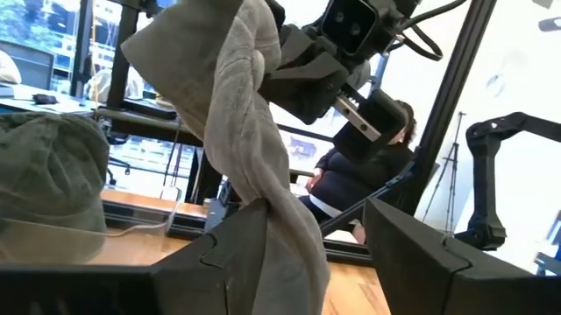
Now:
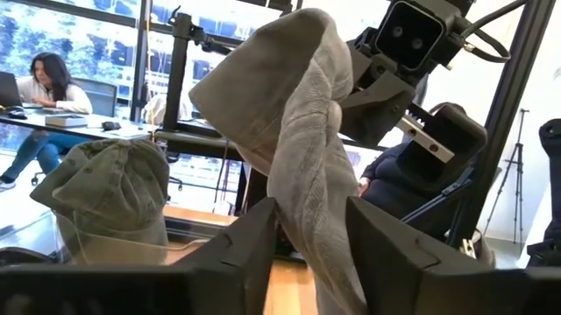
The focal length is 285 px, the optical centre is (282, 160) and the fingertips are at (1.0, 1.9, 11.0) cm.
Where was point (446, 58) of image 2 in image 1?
[381, 46]
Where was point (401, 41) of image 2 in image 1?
[342, 26]
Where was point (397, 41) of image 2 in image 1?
[339, 26]
